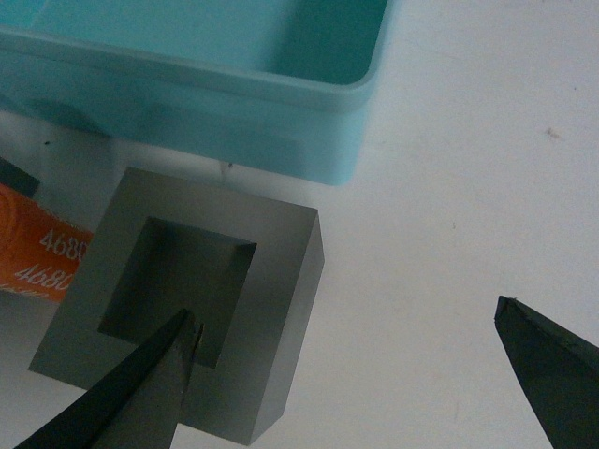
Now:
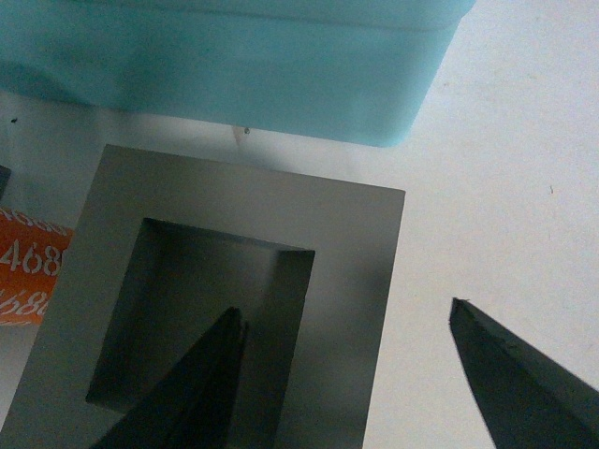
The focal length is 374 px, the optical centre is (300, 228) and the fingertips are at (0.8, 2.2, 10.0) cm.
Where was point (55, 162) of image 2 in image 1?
[77, 177]
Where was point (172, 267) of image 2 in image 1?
[164, 250]
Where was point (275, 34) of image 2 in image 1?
[243, 105]
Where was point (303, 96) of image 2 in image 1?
[268, 146]
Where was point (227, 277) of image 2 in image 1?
[201, 257]
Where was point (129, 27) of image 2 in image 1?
[141, 90]
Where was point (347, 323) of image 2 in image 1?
[271, 291]
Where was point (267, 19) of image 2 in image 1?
[236, 95]
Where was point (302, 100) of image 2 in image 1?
[267, 148]
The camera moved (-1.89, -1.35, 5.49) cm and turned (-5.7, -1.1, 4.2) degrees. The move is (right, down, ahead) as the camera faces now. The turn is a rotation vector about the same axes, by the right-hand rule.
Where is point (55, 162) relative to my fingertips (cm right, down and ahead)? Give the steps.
Same point in image 1: (77, 177)
Lens distortion: small
With the camera's turn undone = (77, 177) rotated by (5.7, 1.1, -4.2) degrees = (79, 156)
Disparity in x = 79 - 55 = 24 px
Pixels from centre = 79 - 300 = -221 px
Depth = (focal length · move right - pixels from centre · move ahead) / disparity = (374 · (-1.89) - (-221) · 5.49) / 24 = (-706.86 - (-1213.29)) / 24 = 506.43 / 24 = 21.1 cm
Right of the camera ≈ -14.0 cm
Down from the camera ≈ -3.8 cm
From the fingertips = (right, down, depth) - fingertips = (-14.0, -3.8, 21.1) - (0.8, 2.2, 10.0) = (-14.8, -6.0, 11.1) cm
Between the fingers? no
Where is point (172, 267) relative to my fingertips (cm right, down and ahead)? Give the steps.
Same point in image 1: (164, 250)
Lens distortion: small
With the camera's turn undone = (164, 250) rotated by (5.7, 1.1, -4.2) degrees = (173, 222)
Disparity in y = 222 - 267 = -45 px
Pixels from centre = 222 - 228 = -6 px
Depth = (focal length · move down - pixels from centre · move ahead) / disparity = (374 · (-1.35) - (-6) · 5.49) / (-45) = (-504.9 - (-32.94)) / (-45) = -471.96 / (-45) = 10.5 cm
Right of the camera = (x - centre x) · depth / focal length = (172 - 300) · 10.5 / 374 = -3.6 cm
Down from the camera = (y - centre y) · depth / focal length = (267 - 228) · 10.5 / 374 = 1.1 cm
From the fingertips = (right, down, depth) - fingertips = (-3.6, 1.1, 10.5) - (0.8, 2.2, 10.0) = (-4.4, -1.1, 0.5) cm
Between the fingers? maybe
